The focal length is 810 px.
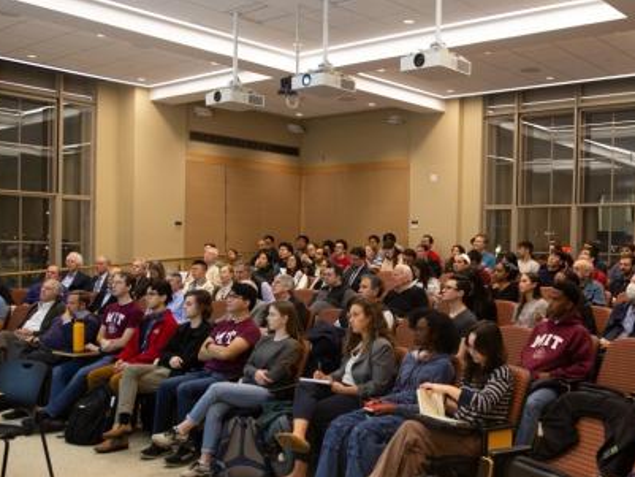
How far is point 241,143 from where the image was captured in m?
16.2

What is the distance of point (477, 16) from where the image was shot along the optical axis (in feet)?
31.9

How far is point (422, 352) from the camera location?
490 centimetres

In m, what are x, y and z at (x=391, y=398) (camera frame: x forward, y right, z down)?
(4.81, 0.45, 0.97)

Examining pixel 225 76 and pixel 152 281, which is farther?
pixel 225 76

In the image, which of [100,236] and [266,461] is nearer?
[266,461]

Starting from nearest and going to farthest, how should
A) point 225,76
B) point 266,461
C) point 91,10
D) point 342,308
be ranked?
1. point 266,461
2. point 342,308
3. point 91,10
4. point 225,76

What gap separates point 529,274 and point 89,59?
842 centimetres

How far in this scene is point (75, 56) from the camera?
485 inches

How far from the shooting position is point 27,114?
1380cm

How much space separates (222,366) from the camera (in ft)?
19.6

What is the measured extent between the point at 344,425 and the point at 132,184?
1040cm

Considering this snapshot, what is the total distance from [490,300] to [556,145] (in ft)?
24.5

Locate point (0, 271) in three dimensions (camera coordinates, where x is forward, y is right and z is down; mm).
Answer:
(13538, -5031, 555)

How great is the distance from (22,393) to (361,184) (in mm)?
9903

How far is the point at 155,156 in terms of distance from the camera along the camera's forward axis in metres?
14.6

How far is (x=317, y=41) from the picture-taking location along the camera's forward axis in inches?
441

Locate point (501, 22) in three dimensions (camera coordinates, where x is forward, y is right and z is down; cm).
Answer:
(975, 223, -260)

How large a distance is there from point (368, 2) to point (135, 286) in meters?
4.20

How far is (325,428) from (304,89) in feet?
16.9

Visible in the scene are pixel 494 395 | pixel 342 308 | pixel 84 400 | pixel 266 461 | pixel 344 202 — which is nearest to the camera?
pixel 494 395

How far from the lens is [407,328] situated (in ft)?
20.7
